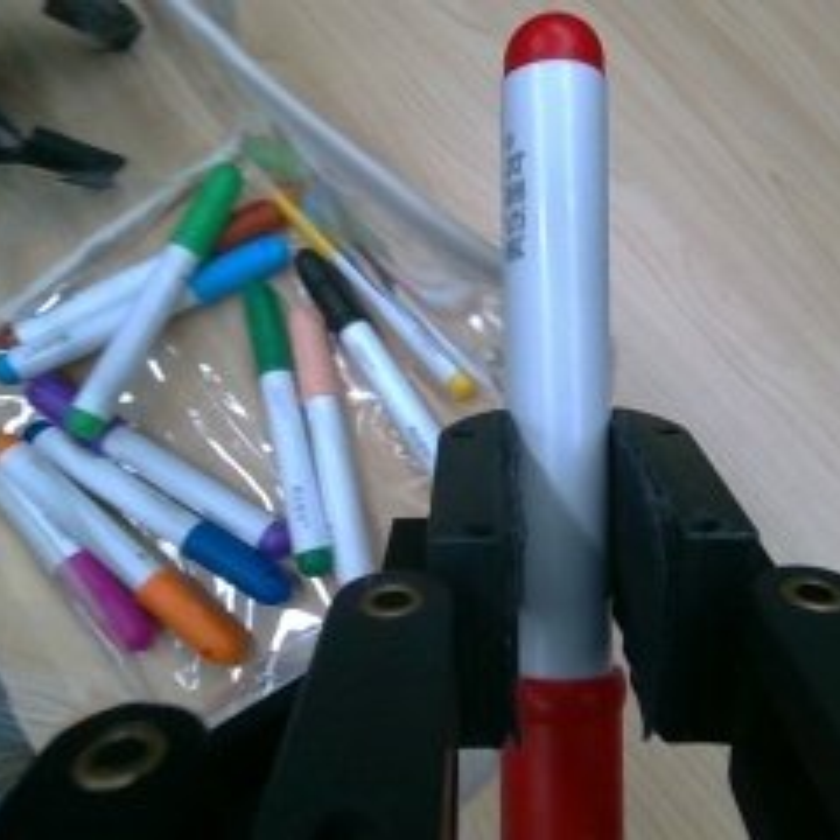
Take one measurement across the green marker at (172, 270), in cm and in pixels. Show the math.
Actual span ≈ 13.7 cm
Endpoints: (78, 432), (234, 166)
Span in the image = sqrt((234 - 78)^2 + (432 - 166)^2) = 308 px
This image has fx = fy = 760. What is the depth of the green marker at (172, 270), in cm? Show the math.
Distance from the camera = focal length * actual span / span in the image = 760 * 13.7 / 308 = 33.8 cm
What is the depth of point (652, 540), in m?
0.08
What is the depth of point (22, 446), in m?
0.32
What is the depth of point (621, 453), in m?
0.10
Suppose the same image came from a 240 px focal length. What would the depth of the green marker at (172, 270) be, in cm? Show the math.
Distance from the camera = focal length * actual span / span in the image = 240 * 13.7 / 308 = 10.7 cm
